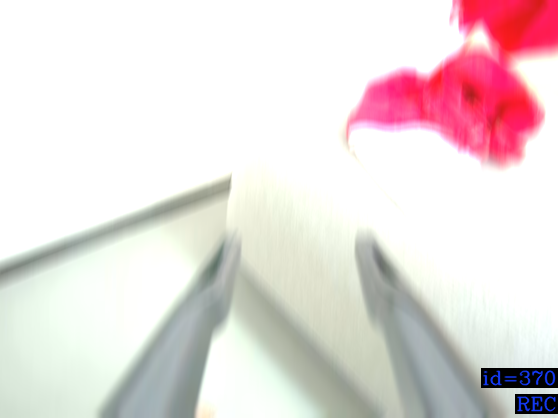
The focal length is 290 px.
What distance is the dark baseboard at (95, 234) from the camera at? It's about 558 mm away.
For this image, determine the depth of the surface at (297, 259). Its depth is about 358 mm.
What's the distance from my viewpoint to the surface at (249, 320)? 519 mm from the camera.
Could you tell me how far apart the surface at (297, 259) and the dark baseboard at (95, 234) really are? Straight line: 429 mm.
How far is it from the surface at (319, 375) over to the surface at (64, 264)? Roughly 500 mm.
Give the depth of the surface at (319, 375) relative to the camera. Roughly 467 mm from the viewpoint.
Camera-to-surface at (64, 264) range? It's 522 mm away.
